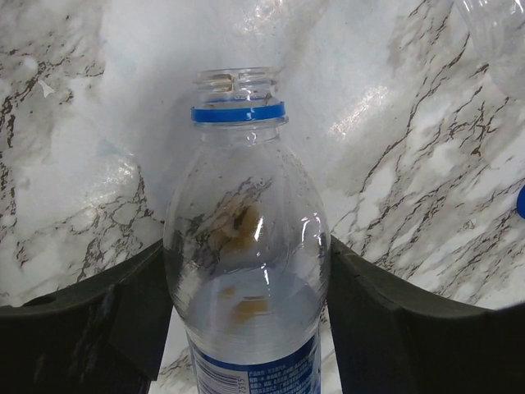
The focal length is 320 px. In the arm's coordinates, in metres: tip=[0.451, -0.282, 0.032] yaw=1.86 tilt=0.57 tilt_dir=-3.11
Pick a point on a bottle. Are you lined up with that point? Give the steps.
Bottle: at (247, 234)
Going straight down, the gripper lands at: (250, 241)
Offset right in the image ≈ -0.006 m
Offset up in the image ≈ 0.019 m
Image right, in the arm's axes = (cos(yaw), sin(yaw)) = (cos(1.86), sin(1.86)) = (-0.285, 0.958)
Image up, in the arm's axes = (-sin(yaw), cos(yaw)) = (-0.958, -0.285)
Move = offset right · image right + offset up · image up = -0.006 · (-0.285, 0.958) + 0.019 · (-0.958, -0.285) = (-0.016, -0.011) m
Goal = tip + move = (0.451, -0.282) + (-0.016, -0.011) = (0.435, -0.293) m
Distance to move = √((-0.016)² + (-0.011)²) = 0.019 m
Lined up (within 0.02 m)? 0.019 < 0.02, so yes
